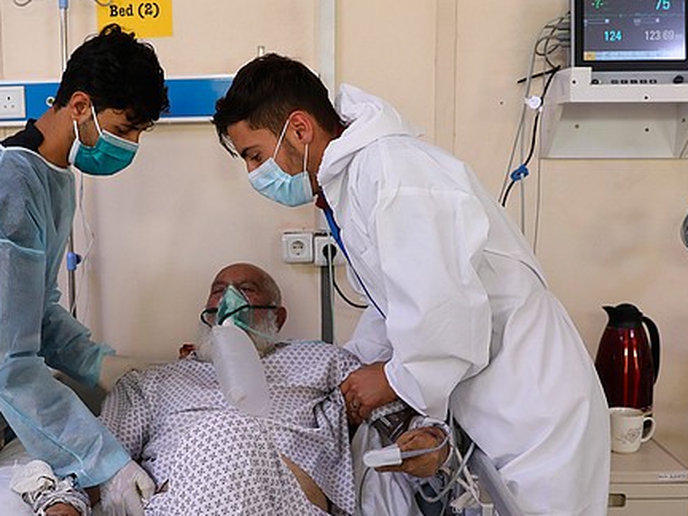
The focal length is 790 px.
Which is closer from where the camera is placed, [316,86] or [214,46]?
[316,86]

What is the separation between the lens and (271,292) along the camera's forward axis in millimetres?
2003

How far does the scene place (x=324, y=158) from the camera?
158 centimetres

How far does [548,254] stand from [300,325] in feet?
2.45

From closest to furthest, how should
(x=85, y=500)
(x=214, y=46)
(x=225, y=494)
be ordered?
(x=225, y=494) < (x=85, y=500) < (x=214, y=46)

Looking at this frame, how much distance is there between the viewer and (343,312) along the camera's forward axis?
2.37 meters

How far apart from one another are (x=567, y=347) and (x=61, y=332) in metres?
1.16

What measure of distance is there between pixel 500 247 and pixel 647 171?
3.23ft

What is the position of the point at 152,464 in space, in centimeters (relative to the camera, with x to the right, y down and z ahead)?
(-41, 44, 163)

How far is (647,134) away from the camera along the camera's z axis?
2.34 metres

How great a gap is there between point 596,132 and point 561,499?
1.21 m

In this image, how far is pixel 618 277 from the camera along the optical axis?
2.39 meters

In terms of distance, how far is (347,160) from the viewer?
156 centimetres

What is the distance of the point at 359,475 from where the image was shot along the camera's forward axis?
171cm

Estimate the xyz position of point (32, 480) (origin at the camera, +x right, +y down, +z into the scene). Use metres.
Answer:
(-0.61, 0.44, 1.47)

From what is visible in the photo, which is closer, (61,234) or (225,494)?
(225,494)

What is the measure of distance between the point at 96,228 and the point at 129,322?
302 mm

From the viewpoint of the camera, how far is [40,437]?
4.72ft

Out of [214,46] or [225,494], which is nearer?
[225,494]

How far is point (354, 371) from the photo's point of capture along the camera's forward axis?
1.75m

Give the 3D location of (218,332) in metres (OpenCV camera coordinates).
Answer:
(-0.30, 0.18, 1.87)

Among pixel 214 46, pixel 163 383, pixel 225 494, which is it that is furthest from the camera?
pixel 214 46

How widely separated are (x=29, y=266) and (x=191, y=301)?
87 centimetres
